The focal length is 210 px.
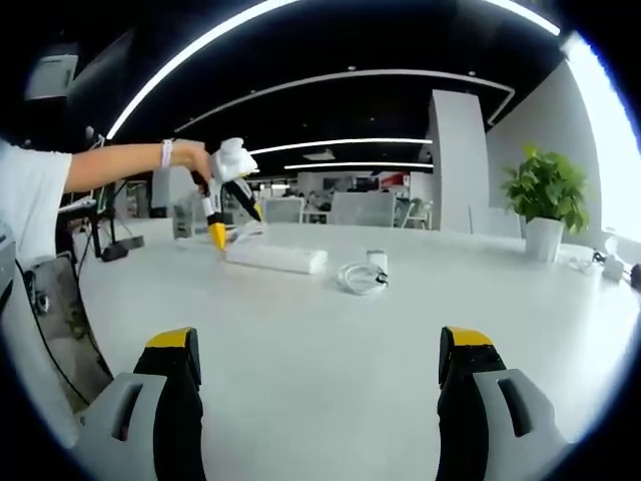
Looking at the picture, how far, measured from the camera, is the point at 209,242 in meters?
0.66

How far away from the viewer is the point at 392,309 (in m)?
0.24

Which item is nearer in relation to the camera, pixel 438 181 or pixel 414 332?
pixel 414 332

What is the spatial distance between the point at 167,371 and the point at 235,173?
0.37 m

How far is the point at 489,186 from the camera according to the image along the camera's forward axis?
238.6cm

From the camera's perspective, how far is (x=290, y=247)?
0.60 m

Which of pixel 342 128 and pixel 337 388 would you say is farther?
pixel 342 128

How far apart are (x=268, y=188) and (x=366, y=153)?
2.54 m

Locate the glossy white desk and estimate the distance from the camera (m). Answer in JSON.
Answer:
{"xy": [300, 341], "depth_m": 0.186}

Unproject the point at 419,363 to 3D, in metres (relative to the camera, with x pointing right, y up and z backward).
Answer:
(0.084, -0.105, -0.143)

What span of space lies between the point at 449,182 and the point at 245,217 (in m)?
3.12

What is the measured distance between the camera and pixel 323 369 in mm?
148

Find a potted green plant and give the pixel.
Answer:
[546,205]

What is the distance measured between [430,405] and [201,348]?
0.20 meters

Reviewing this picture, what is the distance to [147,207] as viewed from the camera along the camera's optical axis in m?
4.27

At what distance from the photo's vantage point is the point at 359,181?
4.68 m

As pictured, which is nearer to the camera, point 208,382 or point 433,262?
point 208,382

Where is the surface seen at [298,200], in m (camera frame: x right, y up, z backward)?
(-0.230, 0.424, -2.267)

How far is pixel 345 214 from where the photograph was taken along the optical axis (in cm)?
149.8
